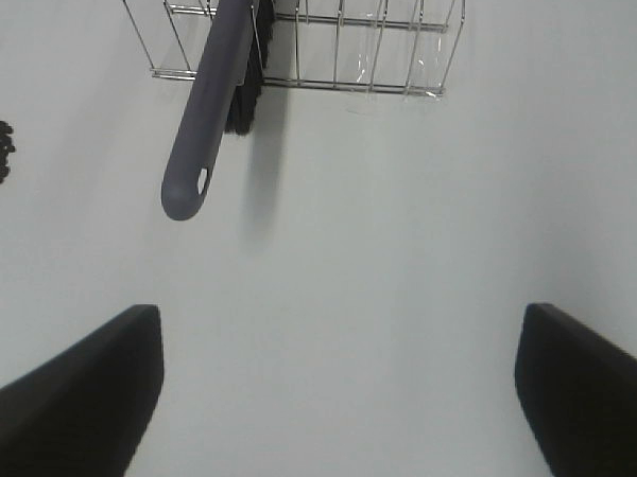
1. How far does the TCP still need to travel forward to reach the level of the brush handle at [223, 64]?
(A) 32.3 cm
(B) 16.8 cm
A
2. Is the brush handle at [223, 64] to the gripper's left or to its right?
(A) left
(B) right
A
